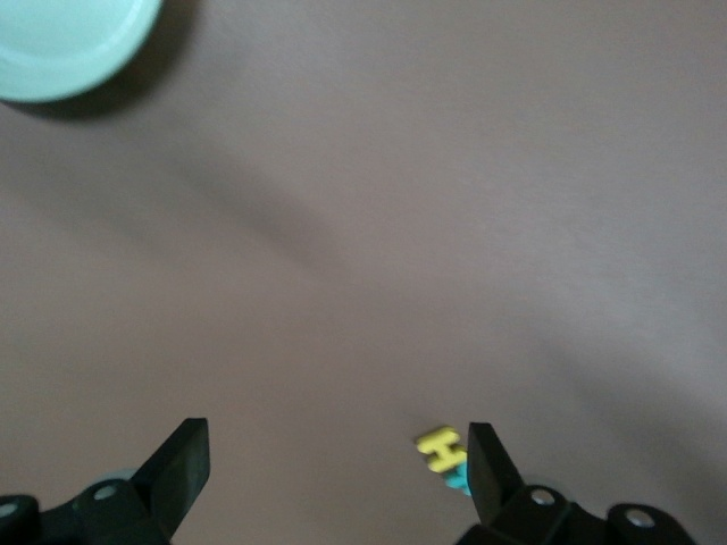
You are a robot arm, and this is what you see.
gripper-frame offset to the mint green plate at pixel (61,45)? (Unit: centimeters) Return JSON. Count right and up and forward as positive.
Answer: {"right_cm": -18.8, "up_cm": 20.1, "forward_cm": 13.7}
